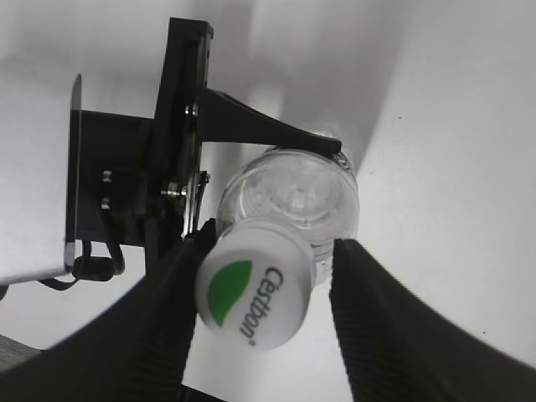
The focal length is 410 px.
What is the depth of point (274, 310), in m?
0.10
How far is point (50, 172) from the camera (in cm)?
11.7
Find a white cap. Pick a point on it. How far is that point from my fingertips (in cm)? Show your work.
Where the fingertips would meet: at (265, 272), depth ≈ 12.1 cm
White cap: at (255, 278), depth ≈ 10.0 cm
Ahead = object depth − fingertip depth = 10.0 − 12.1 = -2.1 cm
Right of the fingertips ≈ -0.2 cm
Down from the fingertips ≈ -0.3 cm
Straight-line distance = √(ahead² + right² + down²) = √((-2.1)² + (-0.2)² + (-0.3)²) = 2.1 cm
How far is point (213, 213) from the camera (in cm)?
30.9
